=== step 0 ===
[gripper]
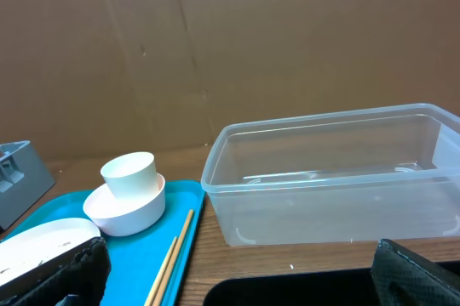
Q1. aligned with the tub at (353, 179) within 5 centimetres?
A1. No.

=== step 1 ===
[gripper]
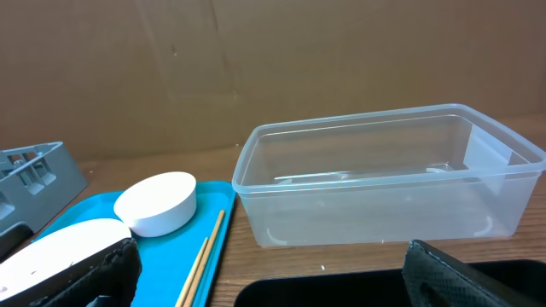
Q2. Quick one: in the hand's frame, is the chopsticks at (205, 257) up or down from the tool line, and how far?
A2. Target offset 18.6 centimetres down.

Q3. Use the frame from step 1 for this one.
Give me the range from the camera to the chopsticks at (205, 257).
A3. It's 33.8 centimetres away.

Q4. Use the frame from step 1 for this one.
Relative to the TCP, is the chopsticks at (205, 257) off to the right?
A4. No.

